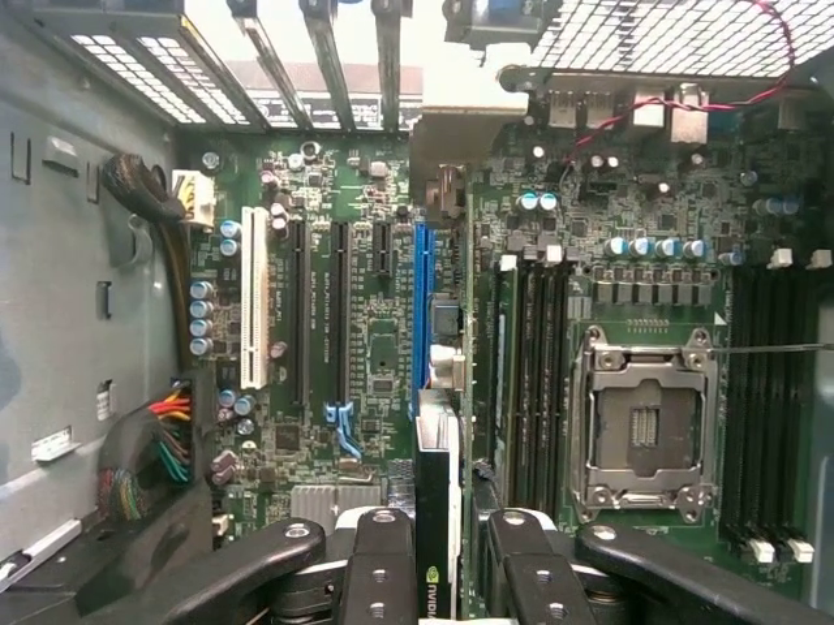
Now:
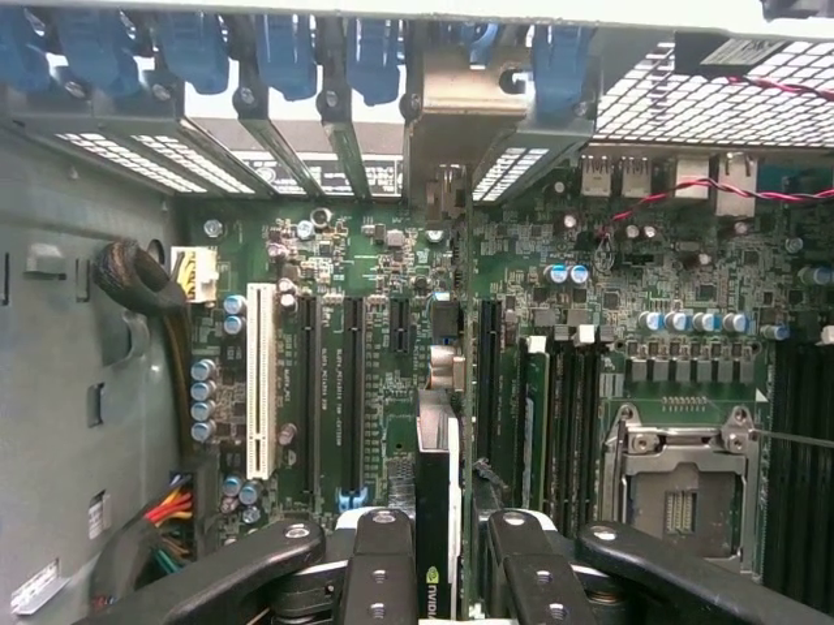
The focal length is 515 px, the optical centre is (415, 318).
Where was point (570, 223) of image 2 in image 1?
[539, 153]
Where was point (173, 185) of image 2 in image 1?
[175, 112]
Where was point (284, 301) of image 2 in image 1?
[276, 224]
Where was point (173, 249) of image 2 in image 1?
[175, 172]
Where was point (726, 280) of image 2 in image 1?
[686, 211]
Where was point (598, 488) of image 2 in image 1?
[568, 405]
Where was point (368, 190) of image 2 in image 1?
[353, 124]
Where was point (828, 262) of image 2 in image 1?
[780, 194]
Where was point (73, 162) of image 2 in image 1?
[85, 73]
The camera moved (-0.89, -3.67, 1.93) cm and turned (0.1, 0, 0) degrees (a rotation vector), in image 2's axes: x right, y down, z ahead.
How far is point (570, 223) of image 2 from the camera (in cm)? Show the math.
Same point in image 1: (539, 153)
Lens distortion: small
Corrected for the turn = (539, 153) rotated by (-0.1, 0, 0) degrees = (539, 154)
Shift in y = 154 − 223 = -69 px
Pixels from centre = 154 − 318 = -164 px
Depth = (focal length × move down − pixels from centre × move ahead) ÷ shift = (515 × (-3.67) − (-164) × 1.93) ÷ (-69) = (-1890.05 − (-316.52)) ÷ (-69) = -1573.53 ÷ (-69) = 22.8 cm
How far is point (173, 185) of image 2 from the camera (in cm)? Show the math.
Same point in image 1: (175, 112)
Lens distortion: small
Corrected for the turn = (175, 112) rotated by (-0.1, 0, 0) degrees = (175, 113)
Shift in y = 113 − 185 = -72 px
Pixels from centre = 113 − 318 = -205 px
Depth = (focal length × move down − pixels from centre × move ahead) ÷ shift = (515 × (-3.67) − (-205) × 1.93) ÷ (-72) = (-1890.05 − (-395.65)) ÷ (-72) = -1494.4 ÷ (-72) = 20.8 cm
